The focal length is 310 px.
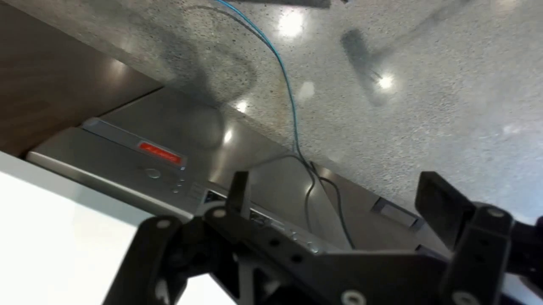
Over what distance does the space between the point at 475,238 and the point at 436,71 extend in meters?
1.282

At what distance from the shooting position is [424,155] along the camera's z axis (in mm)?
1296

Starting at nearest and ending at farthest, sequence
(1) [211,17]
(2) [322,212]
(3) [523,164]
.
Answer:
(2) [322,212]
(1) [211,17]
(3) [523,164]

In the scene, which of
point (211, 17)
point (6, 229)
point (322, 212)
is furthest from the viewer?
point (211, 17)

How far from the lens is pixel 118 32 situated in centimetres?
111.1

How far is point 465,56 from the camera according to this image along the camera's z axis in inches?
46.44

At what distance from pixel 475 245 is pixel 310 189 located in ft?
2.665

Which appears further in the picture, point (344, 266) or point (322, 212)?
point (322, 212)

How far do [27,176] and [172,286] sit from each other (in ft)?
1.038

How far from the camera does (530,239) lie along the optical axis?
0.110 m

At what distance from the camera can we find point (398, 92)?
1.213m

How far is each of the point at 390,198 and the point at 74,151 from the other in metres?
1.225

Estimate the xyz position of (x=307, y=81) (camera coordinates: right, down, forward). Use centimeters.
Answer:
(12.9, -27.3, 119.1)

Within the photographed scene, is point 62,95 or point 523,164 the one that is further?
point 523,164

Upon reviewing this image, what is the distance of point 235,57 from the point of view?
1157 millimetres

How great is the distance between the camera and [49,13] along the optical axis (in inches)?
42.58

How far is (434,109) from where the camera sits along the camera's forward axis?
4.064 ft

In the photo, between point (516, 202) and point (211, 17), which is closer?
point (211, 17)

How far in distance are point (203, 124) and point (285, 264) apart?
2.860 feet

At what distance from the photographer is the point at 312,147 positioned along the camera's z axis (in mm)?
1270

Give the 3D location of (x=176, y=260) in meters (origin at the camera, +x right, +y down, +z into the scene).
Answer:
(-0.033, 0.037, 0.106)

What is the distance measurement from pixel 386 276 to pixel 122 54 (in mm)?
1264

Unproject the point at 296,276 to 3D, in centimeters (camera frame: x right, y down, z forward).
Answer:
(0.6, 3.1, 7.7)
